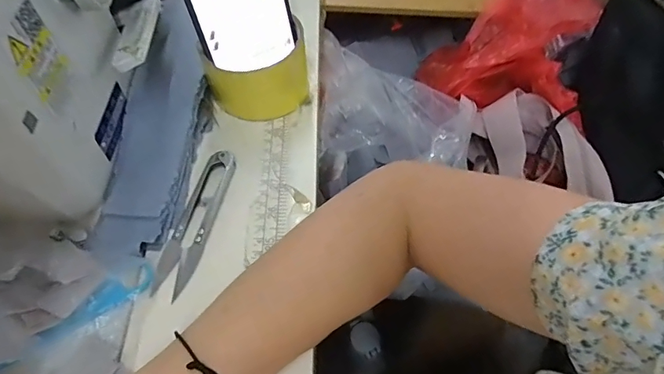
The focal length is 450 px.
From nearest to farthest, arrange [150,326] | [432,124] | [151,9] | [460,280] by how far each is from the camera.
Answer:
[460,280] < [150,326] < [151,9] < [432,124]

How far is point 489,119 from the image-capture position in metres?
0.53

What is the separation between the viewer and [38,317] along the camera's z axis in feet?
0.91

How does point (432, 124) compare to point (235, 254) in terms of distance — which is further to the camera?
point (432, 124)

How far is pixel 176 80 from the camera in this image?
372 millimetres

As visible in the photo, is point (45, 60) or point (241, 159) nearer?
point (45, 60)

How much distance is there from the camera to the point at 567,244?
0.20 m

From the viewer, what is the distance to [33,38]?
256 millimetres

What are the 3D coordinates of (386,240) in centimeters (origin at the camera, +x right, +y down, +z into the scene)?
(3.4, 3.3, 27.8)

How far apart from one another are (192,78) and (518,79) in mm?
370

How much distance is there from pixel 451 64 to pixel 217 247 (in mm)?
367

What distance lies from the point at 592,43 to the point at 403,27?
240mm

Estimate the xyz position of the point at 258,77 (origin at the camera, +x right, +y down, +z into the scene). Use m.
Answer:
(-0.058, -0.087, 0.356)

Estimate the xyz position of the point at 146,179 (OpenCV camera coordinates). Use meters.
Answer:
(-0.141, -0.006, 0.340)

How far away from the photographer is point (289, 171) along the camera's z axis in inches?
14.12

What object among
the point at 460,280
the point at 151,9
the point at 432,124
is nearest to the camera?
the point at 460,280

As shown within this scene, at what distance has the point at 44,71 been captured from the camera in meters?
0.27

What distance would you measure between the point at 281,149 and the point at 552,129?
313 millimetres

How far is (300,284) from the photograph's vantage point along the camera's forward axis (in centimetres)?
27.3

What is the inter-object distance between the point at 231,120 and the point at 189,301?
15.9 centimetres

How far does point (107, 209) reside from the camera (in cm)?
32.9

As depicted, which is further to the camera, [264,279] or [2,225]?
[2,225]
